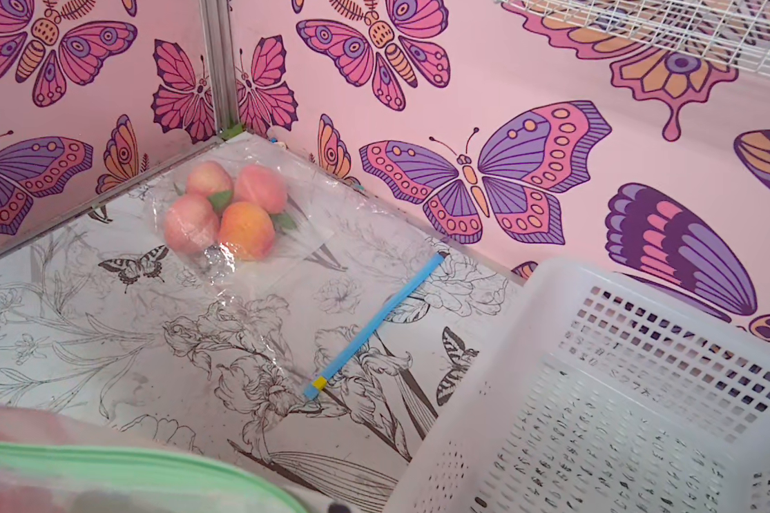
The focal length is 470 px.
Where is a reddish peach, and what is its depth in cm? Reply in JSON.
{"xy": [192, 221], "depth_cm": 57.0}
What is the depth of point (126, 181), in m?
0.782
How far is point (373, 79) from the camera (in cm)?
63.5
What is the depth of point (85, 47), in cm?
64.1
